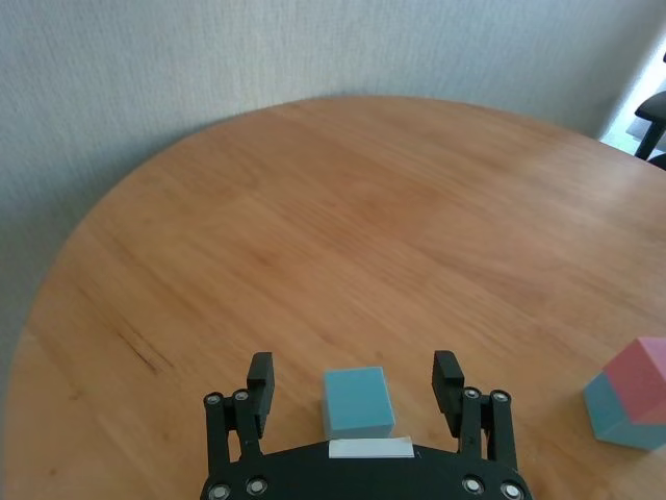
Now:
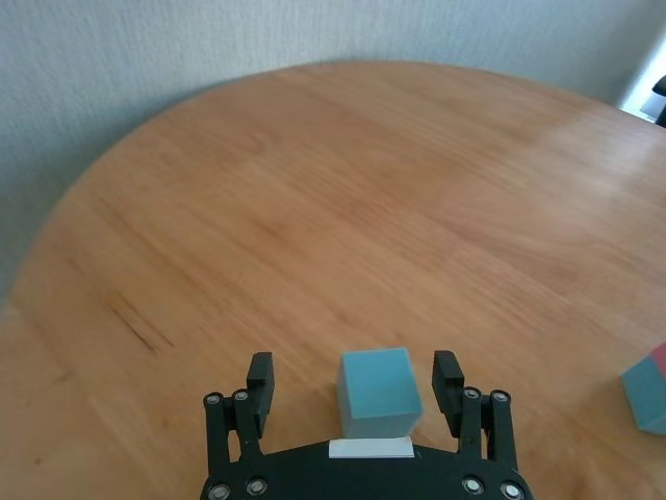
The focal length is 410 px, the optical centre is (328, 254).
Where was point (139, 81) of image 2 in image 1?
[144, 121]
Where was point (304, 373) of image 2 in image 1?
[292, 390]
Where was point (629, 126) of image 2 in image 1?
[601, 155]
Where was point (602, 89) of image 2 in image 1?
[583, 116]
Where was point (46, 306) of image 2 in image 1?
[59, 332]
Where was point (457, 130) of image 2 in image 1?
[438, 162]
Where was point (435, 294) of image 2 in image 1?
[413, 316]
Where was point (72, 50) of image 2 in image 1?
[83, 96]
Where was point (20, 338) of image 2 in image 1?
[36, 361]
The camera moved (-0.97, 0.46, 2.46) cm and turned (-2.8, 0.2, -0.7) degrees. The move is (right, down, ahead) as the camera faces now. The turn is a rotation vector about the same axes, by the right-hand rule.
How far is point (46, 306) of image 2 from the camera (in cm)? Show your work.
Same point in image 1: (59, 332)
Lens distortion: small
Corrected for the turn = (59, 332) rotated by (2.8, -0.2, 0.7) degrees = (58, 308)
Shift in x = 58 - 46 = 12 px
Pixels from centre = 58 - 328 = -270 px
Depth = (focal length × move right - pixels from centre × move ahead) / shift = (410 × (-0.97) - (-270) × 2.46) / 12 = (-397.7 - (-664.2)) / 12 = 266.5 / 12 = 22.2 cm
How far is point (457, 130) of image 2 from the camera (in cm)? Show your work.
Same point in image 1: (438, 162)
Lens distortion: small
Corrected for the turn = (438, 162) rotated by (2.8, -0.2, 0.7) degrees = (439, 142)
Shift in x = 439 - 457 = -18 px
Pixels from centre = 439 - 328 = 111 px
Depth = (focal length × move right - pixels from centre × move ahead) / shift = (410 × (-0.97) - 111 × 2.46) / (-18) = (-397.7 - 273.06) / (-18) = -670.76 / (-18) = 37.3 cm
